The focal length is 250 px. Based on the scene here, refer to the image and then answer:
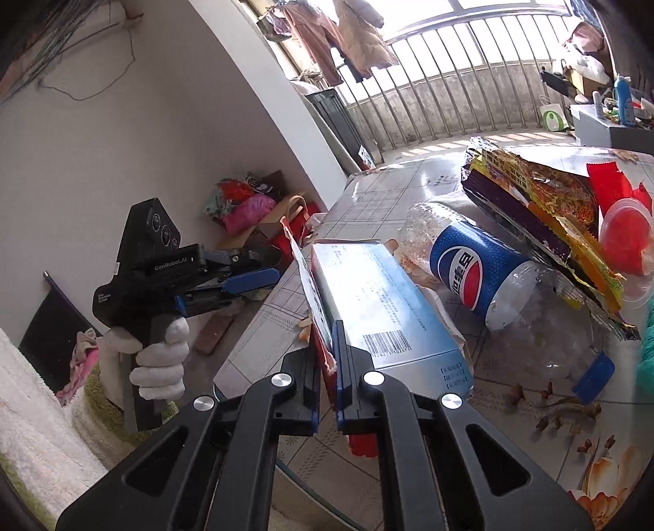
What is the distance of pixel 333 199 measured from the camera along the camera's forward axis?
4.550 feet

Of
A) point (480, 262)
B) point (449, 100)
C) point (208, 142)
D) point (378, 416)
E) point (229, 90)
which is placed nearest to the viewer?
point (378, 416)

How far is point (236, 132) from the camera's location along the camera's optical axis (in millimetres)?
1183

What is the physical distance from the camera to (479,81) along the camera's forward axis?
1.31 metres

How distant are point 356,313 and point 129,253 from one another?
0.19 meters

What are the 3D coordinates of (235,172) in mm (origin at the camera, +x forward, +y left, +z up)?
(1425, 560, 609)

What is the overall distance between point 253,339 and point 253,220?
1.01 meters

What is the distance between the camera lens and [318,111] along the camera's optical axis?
4.520 ft

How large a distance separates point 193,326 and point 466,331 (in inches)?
63.36

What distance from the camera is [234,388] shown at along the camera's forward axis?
0.877 feet

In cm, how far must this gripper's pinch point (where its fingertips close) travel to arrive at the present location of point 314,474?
12.7

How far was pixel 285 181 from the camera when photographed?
1321 millimetres

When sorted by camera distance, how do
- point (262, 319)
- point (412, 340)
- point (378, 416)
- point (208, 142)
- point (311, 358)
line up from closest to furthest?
point (378, 416) → point (311, 358) → point (412, 340) → point (262, 319) → point (208, 142)

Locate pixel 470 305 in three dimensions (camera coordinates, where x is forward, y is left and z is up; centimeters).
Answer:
(16.1, -10.7, -2.6)

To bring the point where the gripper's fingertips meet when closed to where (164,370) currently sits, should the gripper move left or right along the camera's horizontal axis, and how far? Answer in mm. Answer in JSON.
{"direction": "left", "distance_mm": 133}

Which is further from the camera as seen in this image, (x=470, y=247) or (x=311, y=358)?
(x=470, y=247)

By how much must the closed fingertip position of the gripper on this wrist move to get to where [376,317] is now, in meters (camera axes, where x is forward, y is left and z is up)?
(0.004, -0.027, 0.011)

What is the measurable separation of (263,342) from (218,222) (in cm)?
134.8

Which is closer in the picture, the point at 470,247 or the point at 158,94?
the point at 470,247

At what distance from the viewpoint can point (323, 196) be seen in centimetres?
133.1

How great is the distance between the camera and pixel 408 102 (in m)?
1.82

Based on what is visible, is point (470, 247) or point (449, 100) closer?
point (470, 247)

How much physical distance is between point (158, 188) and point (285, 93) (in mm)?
883

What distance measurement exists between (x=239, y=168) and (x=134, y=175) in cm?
65.3

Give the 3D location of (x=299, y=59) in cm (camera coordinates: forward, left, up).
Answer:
(188.1, 26.0, 213.9)

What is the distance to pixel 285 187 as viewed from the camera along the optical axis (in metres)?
1.35

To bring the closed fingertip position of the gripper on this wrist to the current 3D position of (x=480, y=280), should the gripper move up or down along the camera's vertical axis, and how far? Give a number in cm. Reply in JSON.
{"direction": "up", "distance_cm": 2.9}
